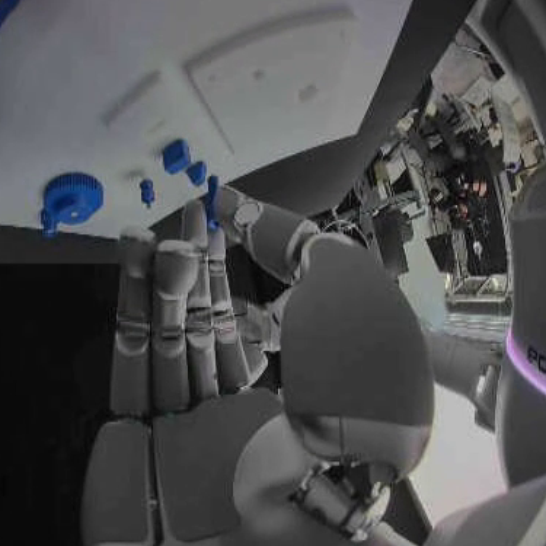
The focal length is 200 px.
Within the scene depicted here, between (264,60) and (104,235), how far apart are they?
0.287 meters

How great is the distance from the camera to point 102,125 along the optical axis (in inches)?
3.57

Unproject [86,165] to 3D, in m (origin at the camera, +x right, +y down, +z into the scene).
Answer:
(-0.156, -0.076, 0.109)

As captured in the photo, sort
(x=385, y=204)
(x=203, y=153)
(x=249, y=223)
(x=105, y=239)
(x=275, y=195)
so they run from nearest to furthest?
(x=249, y=223) < (x=203, y=153) < (x=105, y=239) < (x=275, y=195) < (x=385, y=204)

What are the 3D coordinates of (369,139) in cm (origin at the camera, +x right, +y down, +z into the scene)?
(15.1, -16.4, 25.9)

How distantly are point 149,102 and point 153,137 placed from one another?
0.033 meters

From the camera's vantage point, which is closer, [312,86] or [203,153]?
[312,86]

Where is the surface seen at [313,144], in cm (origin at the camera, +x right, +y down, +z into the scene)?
(5.6, -13.4, 23.6)

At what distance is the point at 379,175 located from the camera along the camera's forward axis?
112.7 cm

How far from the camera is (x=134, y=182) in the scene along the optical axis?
0.547ft

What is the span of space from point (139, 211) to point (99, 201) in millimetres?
82

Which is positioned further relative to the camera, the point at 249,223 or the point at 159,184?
the point at 159,184

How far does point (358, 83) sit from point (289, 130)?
8.3cm

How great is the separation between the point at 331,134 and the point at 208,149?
154 millimetres

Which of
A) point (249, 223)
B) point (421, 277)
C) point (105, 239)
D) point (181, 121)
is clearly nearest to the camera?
point (249, 223)

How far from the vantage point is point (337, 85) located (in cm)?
14.3

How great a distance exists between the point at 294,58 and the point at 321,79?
0.121 ft

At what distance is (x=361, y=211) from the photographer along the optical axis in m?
1.119

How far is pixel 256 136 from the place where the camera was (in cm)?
18.4

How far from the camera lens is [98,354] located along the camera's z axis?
49.8 cm

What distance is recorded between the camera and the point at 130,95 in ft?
0.279

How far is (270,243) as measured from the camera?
0.288 ft
